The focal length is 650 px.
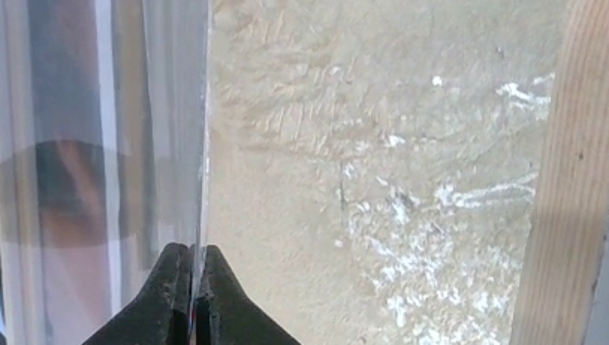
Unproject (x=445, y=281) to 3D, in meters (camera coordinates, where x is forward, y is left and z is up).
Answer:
(0.186, -0.038, -0.030)

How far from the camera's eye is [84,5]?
301 millimetres

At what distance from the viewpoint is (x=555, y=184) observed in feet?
0.522

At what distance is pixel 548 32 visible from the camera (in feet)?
0.517

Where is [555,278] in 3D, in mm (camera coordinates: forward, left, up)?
(161, -57, -25)

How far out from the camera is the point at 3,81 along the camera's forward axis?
35.2 centimetres

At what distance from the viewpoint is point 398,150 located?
19.1 cm

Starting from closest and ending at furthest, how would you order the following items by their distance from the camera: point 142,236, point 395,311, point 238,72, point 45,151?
point 395,311 < point 238,72 < point 142,236 < point 45,151

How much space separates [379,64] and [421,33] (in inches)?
0.63

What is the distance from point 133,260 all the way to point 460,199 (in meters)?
0.174

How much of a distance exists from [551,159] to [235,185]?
121 millimetres

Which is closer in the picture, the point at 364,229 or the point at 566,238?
the point at 566,238

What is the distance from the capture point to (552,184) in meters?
0.160

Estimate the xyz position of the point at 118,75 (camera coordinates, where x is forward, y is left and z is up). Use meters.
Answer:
(0.288, 0.085, 0.044)

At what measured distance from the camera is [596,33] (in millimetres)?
150

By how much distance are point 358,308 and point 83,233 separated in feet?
0.621

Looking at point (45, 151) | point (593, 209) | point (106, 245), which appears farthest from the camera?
point (45, 151)

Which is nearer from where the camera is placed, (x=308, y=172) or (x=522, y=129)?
(x=522, y=129)

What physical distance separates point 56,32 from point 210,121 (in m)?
0.133

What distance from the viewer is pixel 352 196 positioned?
206 mm

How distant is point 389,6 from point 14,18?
0.814 feet

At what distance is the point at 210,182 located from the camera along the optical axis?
0.257 m

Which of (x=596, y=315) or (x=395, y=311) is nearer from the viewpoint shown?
(x=596, y=315)
